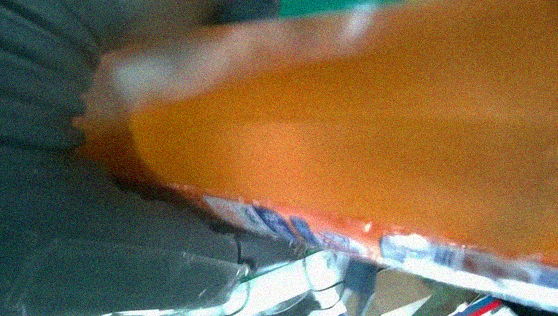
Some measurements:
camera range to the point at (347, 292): 809mm.
